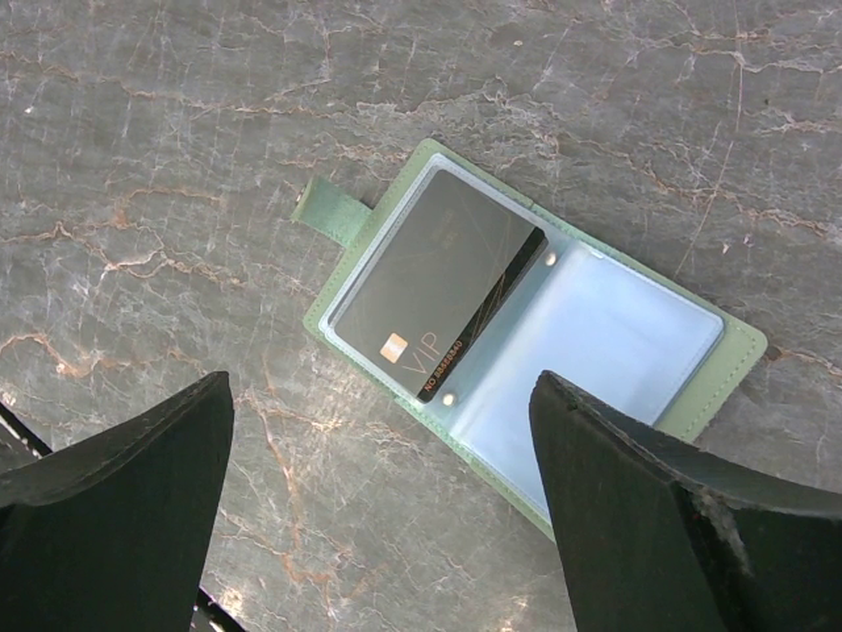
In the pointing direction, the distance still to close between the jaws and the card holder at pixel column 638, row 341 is 0.042 meters.
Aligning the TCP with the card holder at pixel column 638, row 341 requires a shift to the right.
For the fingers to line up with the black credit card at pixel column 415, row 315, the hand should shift 0.014 meters to the right.
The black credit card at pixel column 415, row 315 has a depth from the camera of 0.241 meters.
